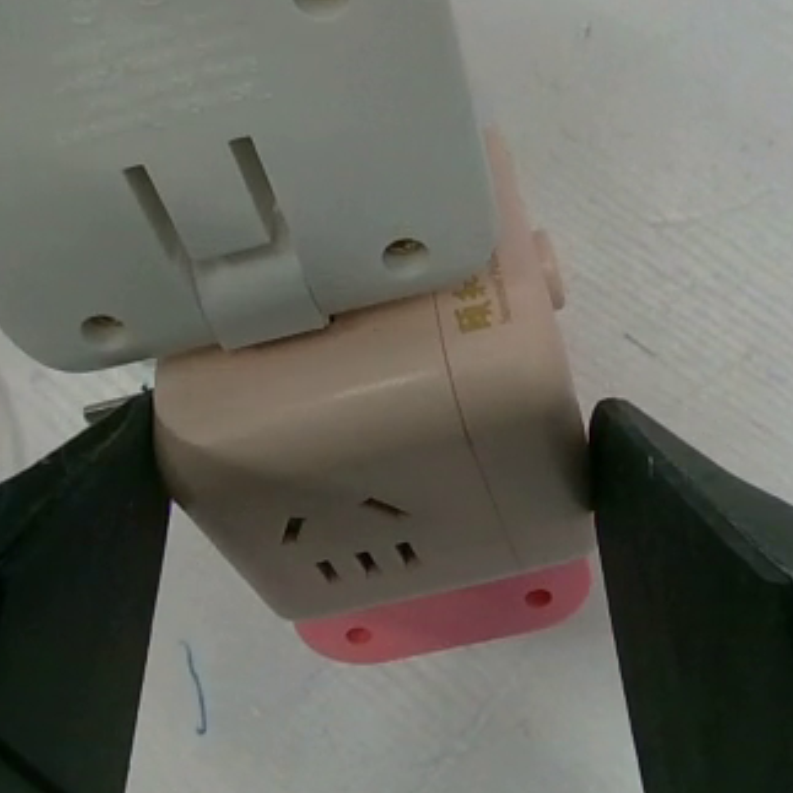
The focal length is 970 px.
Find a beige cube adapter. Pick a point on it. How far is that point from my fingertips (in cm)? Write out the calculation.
Where the fingertips would meet: pixel (383, 421), depth ≈ 14.9 cm
Beige cube adapter: pixel (391, 455), depth ≈ 12.8 cm
Ahead = object depth − fingertip depth = 12.8 − 14.9 = -2.1 cm
Right of the fingertips ≈ 0.1 cm
Down from the fingertips ≈ 0.2 cm
Distance = √(ahead² + right² + down²) = √((-2.1)² + 0.1² + 0.2²) = 2.1 cm
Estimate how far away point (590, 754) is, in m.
0.233
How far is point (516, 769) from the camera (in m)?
0.236
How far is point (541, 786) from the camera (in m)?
0.234
